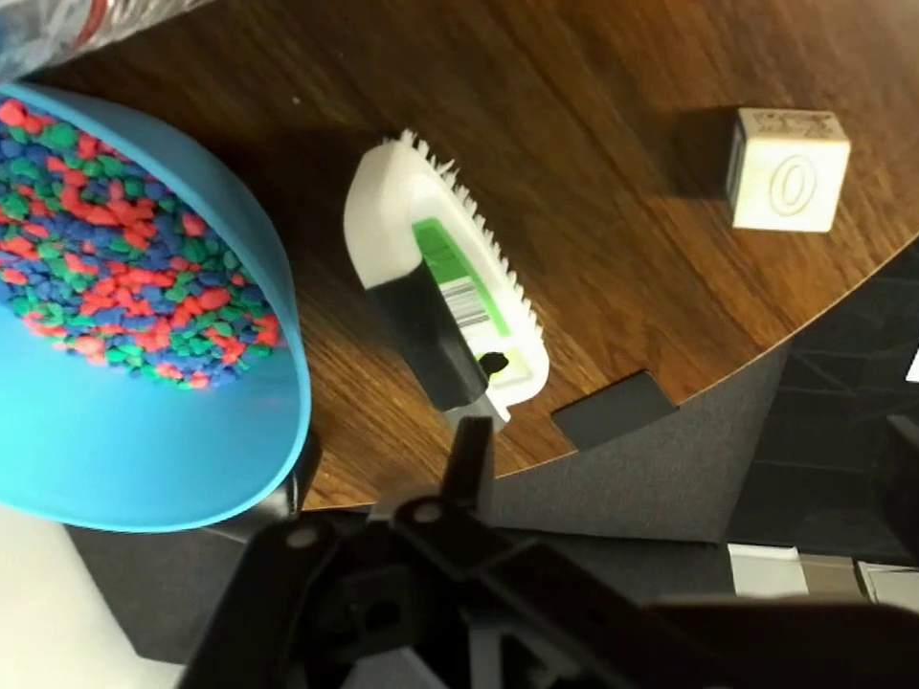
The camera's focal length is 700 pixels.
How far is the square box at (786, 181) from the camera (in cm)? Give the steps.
Actual span ≈ 3.7 cm
Edge pixels: (784, 229), (791, 110)
Span in pixels = sqrt((791 - 784)^2 + (229 - 110)^2) = 119 px
Distance from the camera = focal length * actual span / span in pixels = 700 * 3.7 / 119 = 21.8 cm
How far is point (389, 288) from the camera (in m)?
0.202
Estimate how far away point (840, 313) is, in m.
1.471
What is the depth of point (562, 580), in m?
0.091
